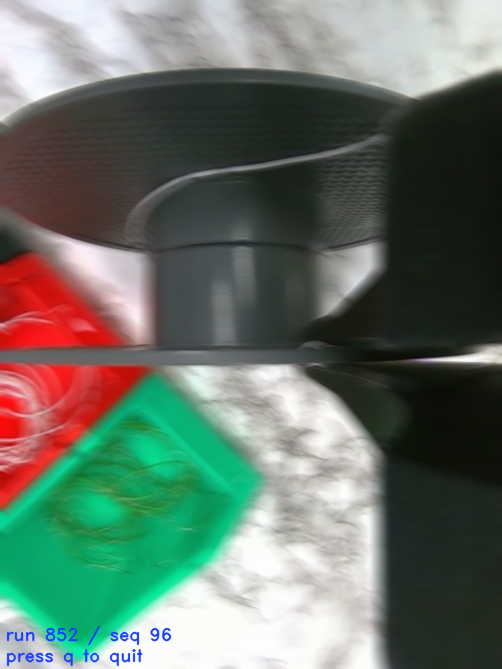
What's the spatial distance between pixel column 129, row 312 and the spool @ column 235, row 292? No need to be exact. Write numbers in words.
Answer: twenty centimetres
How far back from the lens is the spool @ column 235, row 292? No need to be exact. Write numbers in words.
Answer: fifteen centimetres
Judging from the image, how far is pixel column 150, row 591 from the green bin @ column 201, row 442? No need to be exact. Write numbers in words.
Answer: eleven centimetres
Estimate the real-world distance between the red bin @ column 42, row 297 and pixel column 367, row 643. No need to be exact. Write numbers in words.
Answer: forty-two centimetres
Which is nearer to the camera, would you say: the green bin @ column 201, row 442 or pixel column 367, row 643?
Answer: the green bin @ column 201, row 442
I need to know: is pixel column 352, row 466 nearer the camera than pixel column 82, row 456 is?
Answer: no
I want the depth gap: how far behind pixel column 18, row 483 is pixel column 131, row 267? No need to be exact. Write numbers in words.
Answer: five centimetres
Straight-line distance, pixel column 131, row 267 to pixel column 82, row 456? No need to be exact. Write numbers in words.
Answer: fourteen centimetres
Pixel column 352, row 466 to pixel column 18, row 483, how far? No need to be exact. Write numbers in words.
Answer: twenty-five centimetres
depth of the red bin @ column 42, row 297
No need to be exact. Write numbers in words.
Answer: twenty-eight centimetres
